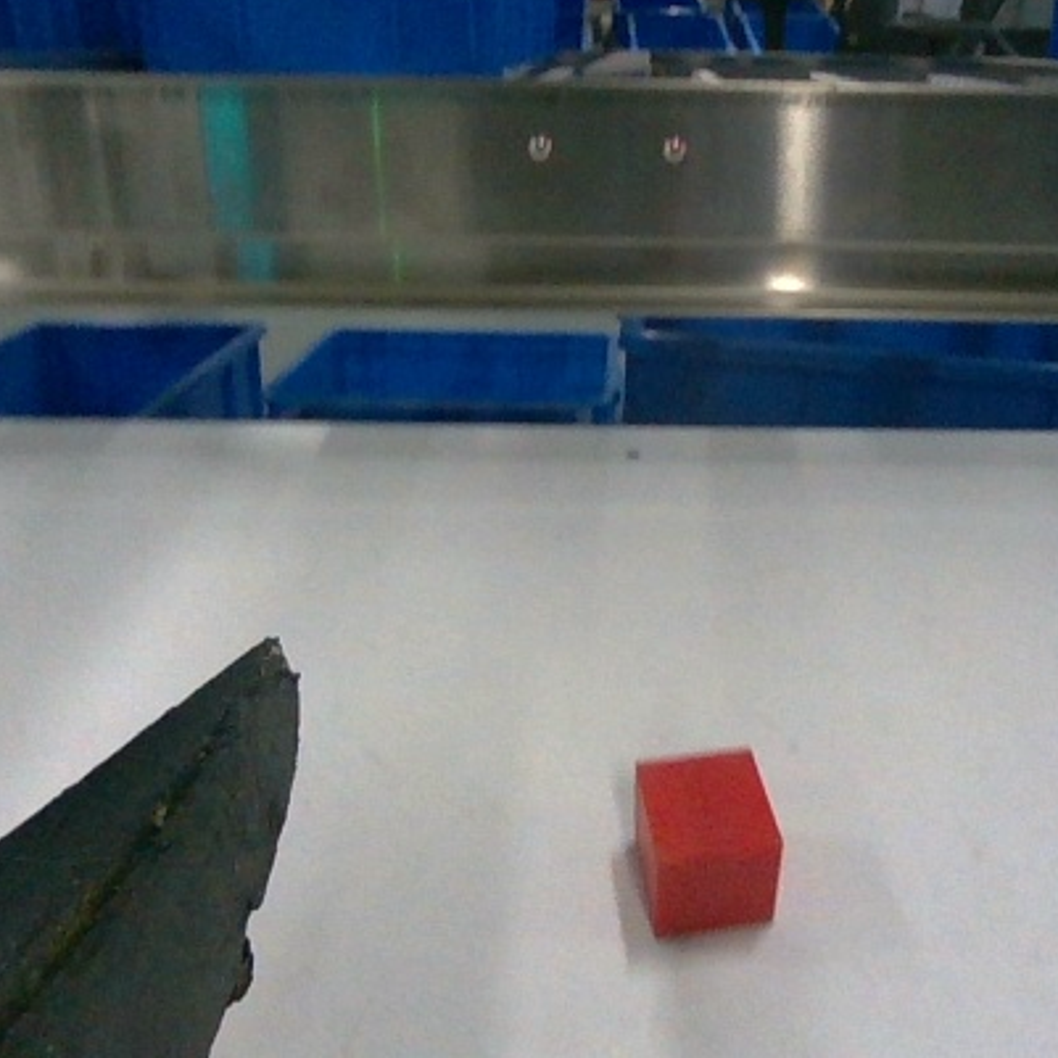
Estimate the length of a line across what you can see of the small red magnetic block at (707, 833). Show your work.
True span ~ 4.9 cm
Endpoints: (697, 755), (721, 930)
Span in the image = sqrt((721 - 697)**2 + (930 - 755)**2) = 177 px
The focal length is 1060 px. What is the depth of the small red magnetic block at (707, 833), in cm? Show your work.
Depth = focal length * true span / span in the image = 1060 * 4.9 / 177 = 29.3 cm
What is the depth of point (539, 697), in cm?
38.2
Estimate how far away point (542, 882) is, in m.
0.316
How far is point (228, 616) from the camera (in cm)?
41.9
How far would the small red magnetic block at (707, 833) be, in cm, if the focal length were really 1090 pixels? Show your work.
Depth = focal length * true span / span in the image = 1090 * 4.9 / 177 = 30.2 cm
